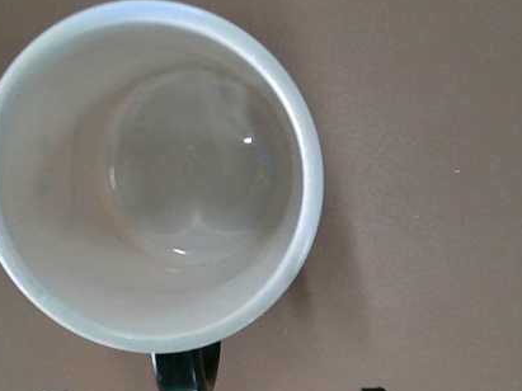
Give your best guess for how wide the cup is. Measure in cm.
Roughly 9.9 cm.
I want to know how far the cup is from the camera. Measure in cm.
Its depth is about 21.8 cm.
